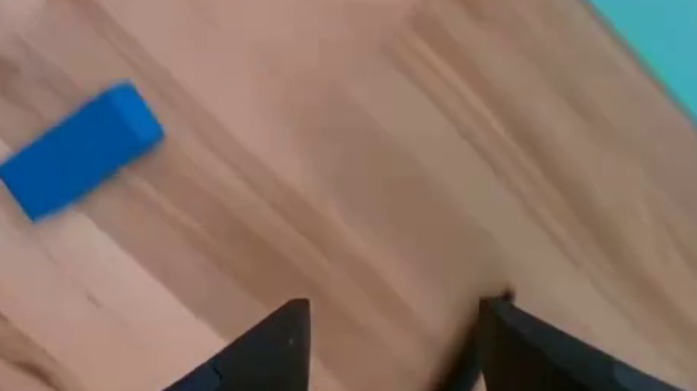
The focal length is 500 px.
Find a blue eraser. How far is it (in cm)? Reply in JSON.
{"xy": [112, 132], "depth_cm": 15.5}
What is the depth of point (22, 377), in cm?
17.0
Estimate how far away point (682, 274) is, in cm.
17.2
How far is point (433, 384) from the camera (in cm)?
17.4
